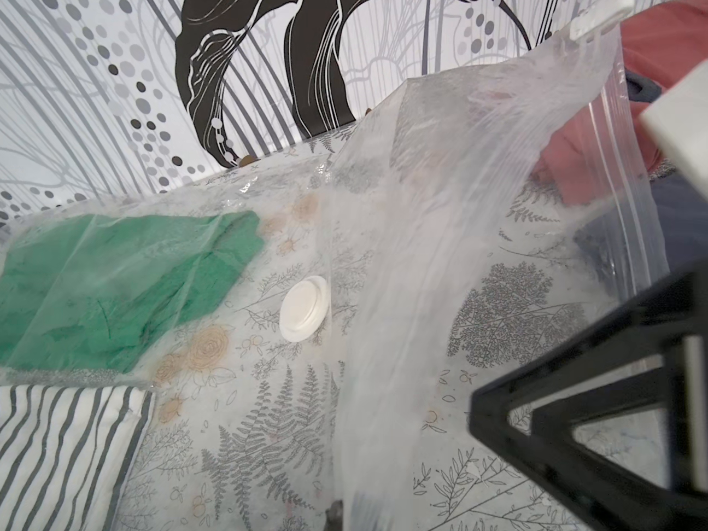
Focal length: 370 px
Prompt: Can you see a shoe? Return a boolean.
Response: false

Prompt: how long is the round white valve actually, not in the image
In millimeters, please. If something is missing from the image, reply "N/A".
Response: 63

